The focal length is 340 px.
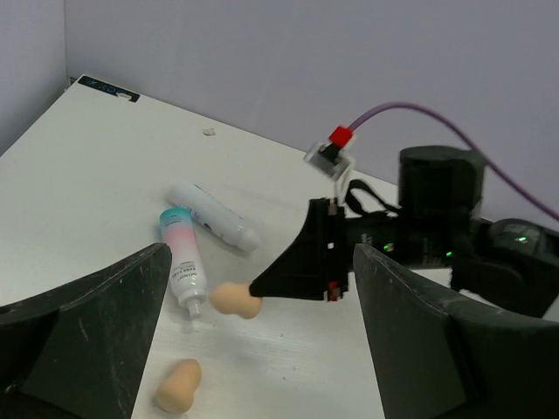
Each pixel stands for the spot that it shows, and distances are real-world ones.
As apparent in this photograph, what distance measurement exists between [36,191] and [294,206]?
0.413m

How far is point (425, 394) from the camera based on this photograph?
3.13 inches

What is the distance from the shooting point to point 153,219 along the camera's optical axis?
510mm

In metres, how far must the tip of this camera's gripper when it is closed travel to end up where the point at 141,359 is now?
0.061

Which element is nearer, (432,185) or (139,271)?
(139,271)

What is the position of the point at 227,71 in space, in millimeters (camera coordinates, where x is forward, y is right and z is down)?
(675, -90, -280)

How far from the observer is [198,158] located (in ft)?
2.102

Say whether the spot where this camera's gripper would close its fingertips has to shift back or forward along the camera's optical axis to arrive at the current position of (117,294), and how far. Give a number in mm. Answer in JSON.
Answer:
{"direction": "back", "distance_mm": 48}

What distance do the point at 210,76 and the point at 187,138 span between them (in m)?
0.135

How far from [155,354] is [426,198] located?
330 millimetres

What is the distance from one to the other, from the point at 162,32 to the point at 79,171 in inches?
11.96

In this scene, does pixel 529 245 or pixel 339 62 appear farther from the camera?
pixel 339 62

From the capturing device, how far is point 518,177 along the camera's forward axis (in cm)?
83.8

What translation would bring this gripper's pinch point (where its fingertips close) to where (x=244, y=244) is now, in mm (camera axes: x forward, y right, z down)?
(364, -38, 31)

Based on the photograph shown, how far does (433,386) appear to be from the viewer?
0.247 ft

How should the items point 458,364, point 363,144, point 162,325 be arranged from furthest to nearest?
point 363,144 > point 162,325 > point 458,364

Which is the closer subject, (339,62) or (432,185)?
(432,185)

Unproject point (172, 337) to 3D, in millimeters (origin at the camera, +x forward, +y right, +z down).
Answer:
(407, -120, 148)

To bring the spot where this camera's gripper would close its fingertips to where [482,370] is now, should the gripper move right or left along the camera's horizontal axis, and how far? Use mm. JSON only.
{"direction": "right", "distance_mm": 41}

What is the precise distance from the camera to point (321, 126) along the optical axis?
2.469 feet

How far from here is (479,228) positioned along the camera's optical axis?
30.9 cm

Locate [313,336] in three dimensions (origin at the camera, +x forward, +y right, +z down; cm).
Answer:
(48.0, 5.6, 17.3)

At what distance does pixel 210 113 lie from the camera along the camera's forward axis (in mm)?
737

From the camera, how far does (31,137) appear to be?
1.720ft

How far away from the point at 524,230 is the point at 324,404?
0.300 meters

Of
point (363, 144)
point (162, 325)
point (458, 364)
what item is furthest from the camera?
point (363, 144)

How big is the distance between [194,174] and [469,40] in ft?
1.836
